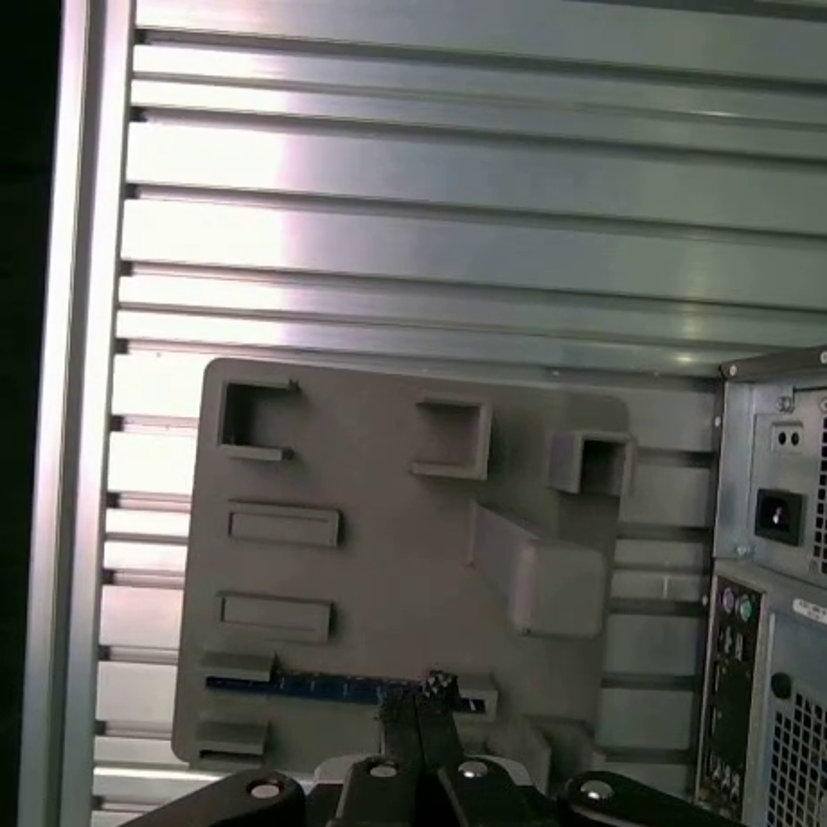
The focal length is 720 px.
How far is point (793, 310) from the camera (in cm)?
37.1
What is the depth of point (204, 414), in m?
0.362
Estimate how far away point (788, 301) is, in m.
0.371
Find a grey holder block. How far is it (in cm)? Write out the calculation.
Location: (549, 579)
Endpoints: (514, 624), (549, 538)
Size in pixels = √((549 - 514)² + (624 - 538)²) = 93 px
True size ≈ 3.0 cm
Depth = focal length × true size / size in pixels = 720 × 3.0 / 93 = 23.2 cm
